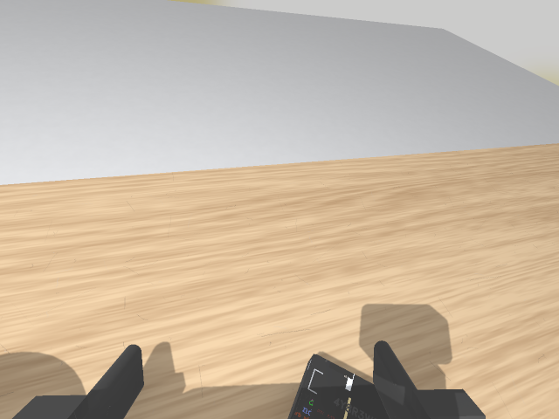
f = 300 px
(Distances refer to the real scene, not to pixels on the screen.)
est. distance the point at 253,270 to the point at 425,295 - 120 mm
distance from camera to the point at 51,78 - 1888 mm
camera range to the point at 499,156 - 367 mm
nearer item, the point at 335,88 vs the point at 153,279 - The point at 153,279
the point at 253,270 depth value - 199 mm
distance camera to the point at 425,295 - 206 mm
distance the point at 499,156 to the point at 153,279 - 407 mm
the point at 155,262 depth estimate - 192 mm
